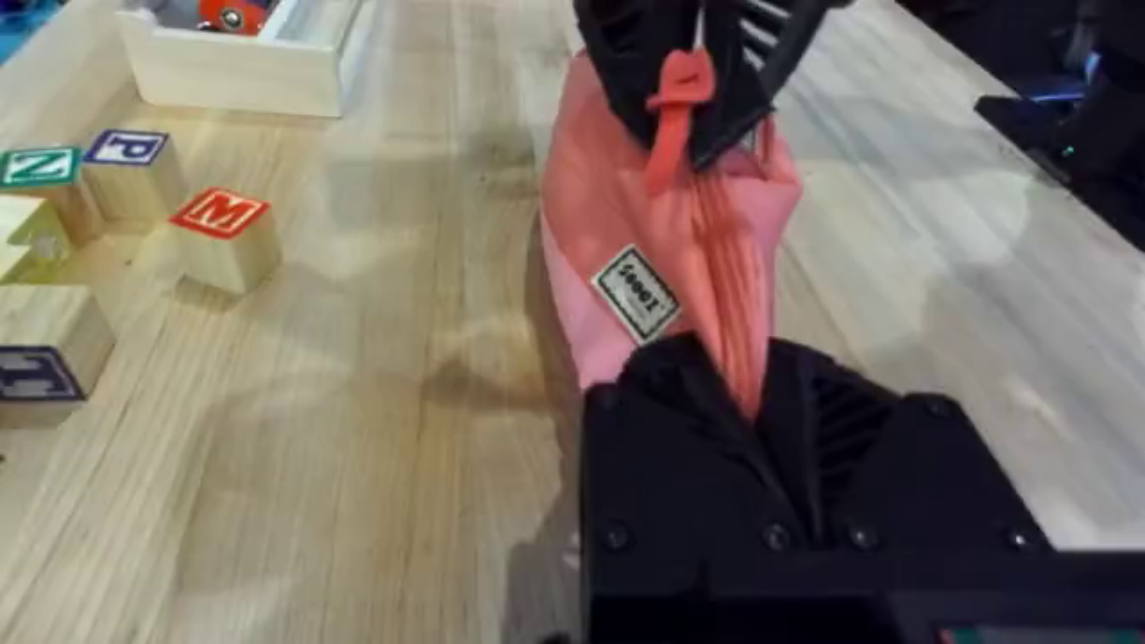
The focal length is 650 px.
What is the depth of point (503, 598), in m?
0.203
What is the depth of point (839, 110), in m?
0.538
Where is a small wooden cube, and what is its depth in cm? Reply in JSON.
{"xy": [42, 172], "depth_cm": 27.8}
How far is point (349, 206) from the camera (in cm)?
34.2
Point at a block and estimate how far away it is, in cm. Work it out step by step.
Pixel: (224, 224)
Edge pixels: (213, 189), (240, 295)
Span in pixels = sqrt((240 - 213)^2 + (295 - 189)^2) = 109 px
Actual span: about 4.8 cm
Depth = focal length * actual span / span in pixels = 650 * 4.8 / 109 = 28.6 cm
